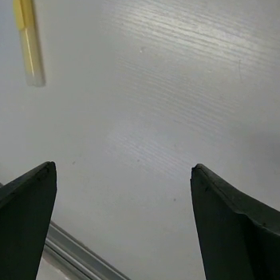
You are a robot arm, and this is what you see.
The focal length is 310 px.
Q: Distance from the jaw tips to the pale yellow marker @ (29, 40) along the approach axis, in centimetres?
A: 26.6 cm
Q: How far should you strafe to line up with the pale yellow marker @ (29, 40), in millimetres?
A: left by 133 mm
